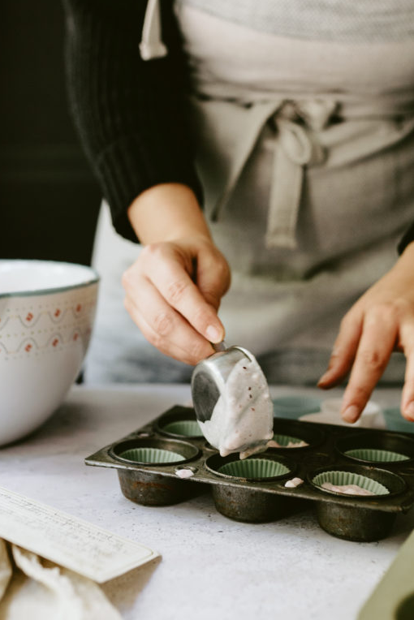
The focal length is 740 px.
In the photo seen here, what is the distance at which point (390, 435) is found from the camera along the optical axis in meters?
0.74

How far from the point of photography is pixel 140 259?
0.79 m

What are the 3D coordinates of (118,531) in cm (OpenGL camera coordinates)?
(-7, -18, -62)

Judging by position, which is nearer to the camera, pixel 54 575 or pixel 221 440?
pixel 54 575

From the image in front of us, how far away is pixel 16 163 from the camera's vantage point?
213 cm

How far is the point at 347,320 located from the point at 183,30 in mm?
523

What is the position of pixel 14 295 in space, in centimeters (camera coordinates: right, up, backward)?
(-19, 1, -74)

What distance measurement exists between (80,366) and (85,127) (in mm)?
375

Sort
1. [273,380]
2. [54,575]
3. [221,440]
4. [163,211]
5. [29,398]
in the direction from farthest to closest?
[273,380]
[163,211]
[29,398]
[221,440]
[54,575]

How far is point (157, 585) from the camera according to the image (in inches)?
21.4

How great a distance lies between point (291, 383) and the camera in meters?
1.11

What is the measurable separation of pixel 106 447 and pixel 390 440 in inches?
10.9

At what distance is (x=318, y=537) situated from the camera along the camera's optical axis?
61 centimetres

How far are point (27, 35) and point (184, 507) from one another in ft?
5.72

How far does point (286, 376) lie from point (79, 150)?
48.8 inches

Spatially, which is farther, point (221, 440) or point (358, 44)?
point (358, 44)

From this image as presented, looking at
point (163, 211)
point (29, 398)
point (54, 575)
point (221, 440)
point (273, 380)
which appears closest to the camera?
point (54, 575)

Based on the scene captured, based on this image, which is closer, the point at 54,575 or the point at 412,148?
the point at 54,575

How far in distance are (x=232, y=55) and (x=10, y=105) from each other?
1.24 m

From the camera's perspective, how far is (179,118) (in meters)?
1.07

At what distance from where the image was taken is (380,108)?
107cm

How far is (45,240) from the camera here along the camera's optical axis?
2191 millimetres

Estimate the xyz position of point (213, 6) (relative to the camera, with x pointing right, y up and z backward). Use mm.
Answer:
(10, 428, -1021)
